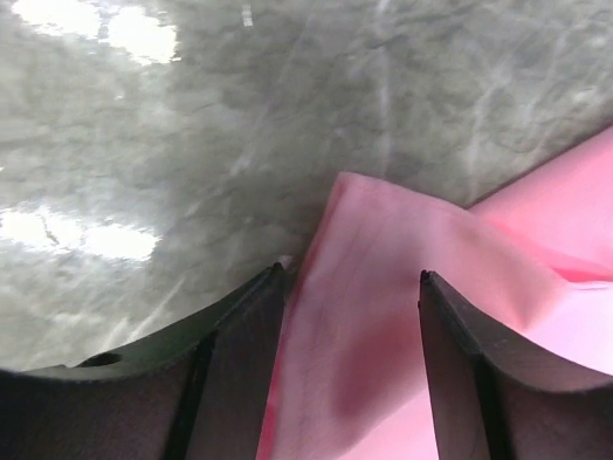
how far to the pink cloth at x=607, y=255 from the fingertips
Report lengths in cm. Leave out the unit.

11.5

